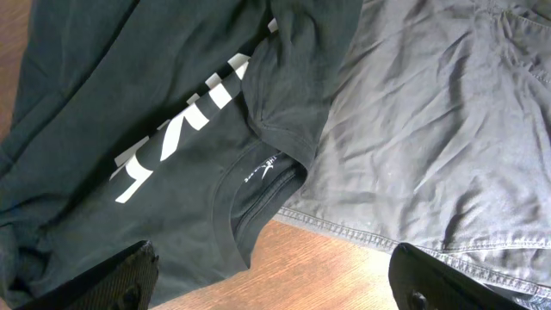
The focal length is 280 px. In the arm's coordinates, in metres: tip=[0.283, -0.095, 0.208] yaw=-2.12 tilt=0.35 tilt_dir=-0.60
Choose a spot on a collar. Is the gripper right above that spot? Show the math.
Collar: pixel (259, 194)
Going straight down, the gripper lands at: (270, 171)
Error right in the image ≈ -0.012 m
Error up in the image ≈ -0.025 m
Image right, in the arm's axes = (cos(yaw), sin(yaw)) = (cos(-2.12), sin(-2.12)) = (-0.522, -0.853)
Image up, in the arm's axes = (-sin(yaw), cos(yaw)) = (0.853, -0.522)
Move = error right × image right + error up × image up = -0.012 × (-0.522, -0.853) + (-0.025) × (0.853, -0.522) = (-0.015, 0.023) m
New position = tip + move = (0.283, -0.095) + (-0.015, 0.023) = (0.268, -0.072) m
Length of the move = √((-0.015)² + 0.023²) = 0.027 m
Lined up (within 0.02 m)? 0.027 ≥ 0.02, so no
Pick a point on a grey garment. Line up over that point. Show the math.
Grey garment: pixel (430, 121)
Going straight down, the gripper lands at: (270, 171)
Error right in the image ≈ 0.172 m
Error up in the image ≈ 0.055 m
Image right, in the arm's axes = (cos(yaw), sin(yaw)) = (cos(-2.12), sin(-2.12)) = (-0.522, -0.853)
Image up, in the arm's axes = (-sin(yaw), cos(yaw)) = (0.853, -0.522)
Move = error right × image right + error up × image up = 0.172 × (-0.522, -0.853) + 0.055 × (0.853, -0.522) = (-0.043, -0.175) m
New position = tip + move = (0.283, -0.095) + (-0.043, -0.175) = (0.240, -0.270) m
Length of the move = √((-0.043)² + (-0.175)²) = 0.180 m
Lined up before moving (within 0.02 m)? 0.180 ≥ 0.02, so no
